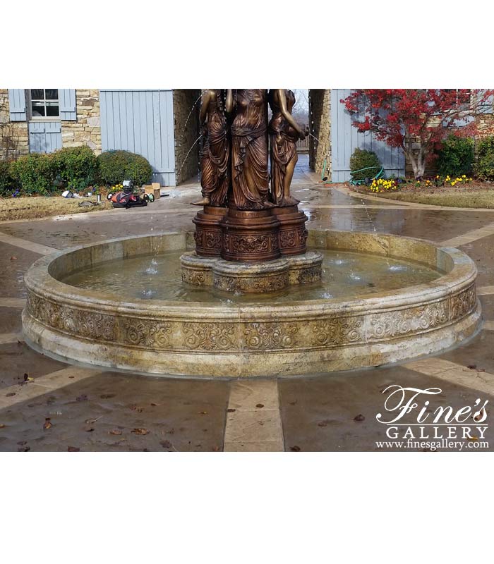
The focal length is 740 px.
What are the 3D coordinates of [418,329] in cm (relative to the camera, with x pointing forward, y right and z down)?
(659, 153, 42)

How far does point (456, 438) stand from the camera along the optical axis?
4.98 metres

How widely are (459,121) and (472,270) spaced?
562 inches

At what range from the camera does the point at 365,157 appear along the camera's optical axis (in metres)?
20.6

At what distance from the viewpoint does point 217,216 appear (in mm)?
8219

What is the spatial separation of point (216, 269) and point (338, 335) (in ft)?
6.57

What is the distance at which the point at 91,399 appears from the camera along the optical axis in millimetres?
5781

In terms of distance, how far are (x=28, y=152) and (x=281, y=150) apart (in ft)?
46.0

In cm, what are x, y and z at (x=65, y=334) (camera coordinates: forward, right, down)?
(679, -166, 48)

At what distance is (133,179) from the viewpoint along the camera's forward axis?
63.5 ft

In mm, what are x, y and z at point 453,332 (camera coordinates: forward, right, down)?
(6832, 1902, 465)

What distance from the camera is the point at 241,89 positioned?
7566mm

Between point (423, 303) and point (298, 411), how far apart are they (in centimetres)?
179

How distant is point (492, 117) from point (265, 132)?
48.5 ft

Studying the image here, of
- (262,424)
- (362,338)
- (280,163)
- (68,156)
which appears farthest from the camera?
(68,156)

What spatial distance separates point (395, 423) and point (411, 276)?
3723 millimetres

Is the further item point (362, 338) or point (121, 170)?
point (121, 170)

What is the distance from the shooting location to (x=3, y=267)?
10.8 metres

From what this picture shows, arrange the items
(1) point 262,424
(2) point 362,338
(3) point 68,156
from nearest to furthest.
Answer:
(1) point 262,424 → (2) point 362,338 → (3) point 68,156

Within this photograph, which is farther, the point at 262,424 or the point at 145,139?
the point at 145,139

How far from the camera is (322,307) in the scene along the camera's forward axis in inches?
243

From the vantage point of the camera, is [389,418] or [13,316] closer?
[389,418]

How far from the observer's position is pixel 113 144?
66.3 ft
